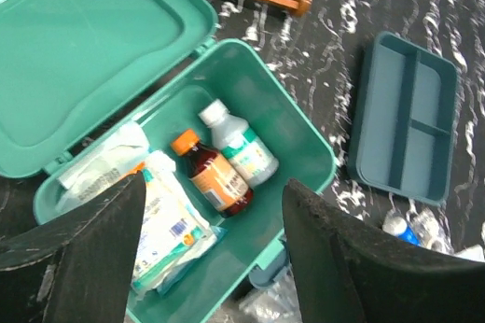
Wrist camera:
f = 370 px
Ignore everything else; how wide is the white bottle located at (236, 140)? 4 cm, roughly.
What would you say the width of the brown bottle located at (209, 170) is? Best guess: 4 cm.
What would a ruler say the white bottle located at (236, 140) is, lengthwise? Estimated 10 cm.
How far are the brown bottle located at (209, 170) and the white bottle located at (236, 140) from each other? About 4 cm.
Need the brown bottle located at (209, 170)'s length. I make the brown bottle located at (209, 170) about 10 cm.
